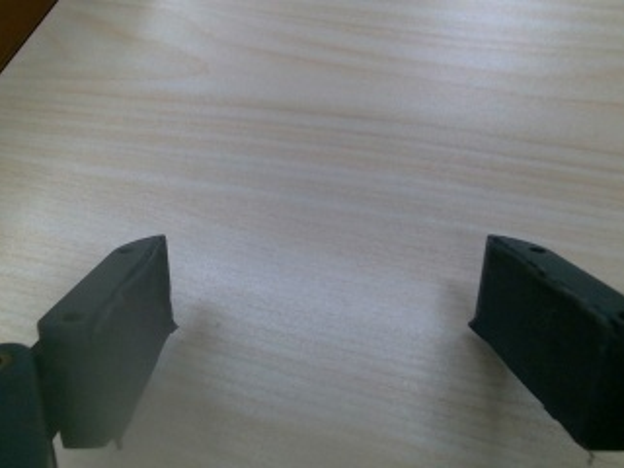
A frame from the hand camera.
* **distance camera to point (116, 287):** 0.069m
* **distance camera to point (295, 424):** 0.102m
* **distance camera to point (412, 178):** 0.132m
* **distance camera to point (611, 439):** 0.067m
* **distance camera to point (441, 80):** 0.148m
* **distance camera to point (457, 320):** 0.113m
